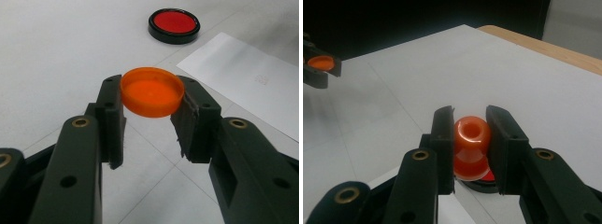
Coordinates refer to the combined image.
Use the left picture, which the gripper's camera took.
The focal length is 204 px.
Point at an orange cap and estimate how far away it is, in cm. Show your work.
Location: (151, 91)
Edge pixels: (121, 92), (184, 92)
Size in pixels = 184 − 121 = 63 px
True size ≈ 3.2 cm
Depth = focal length × true size ÷ size in pixels = 204 × 3.2 ÷ 63 = 10.4 cm
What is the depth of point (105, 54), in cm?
24.2
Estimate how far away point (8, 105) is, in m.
0.190
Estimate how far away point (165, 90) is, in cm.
10.8
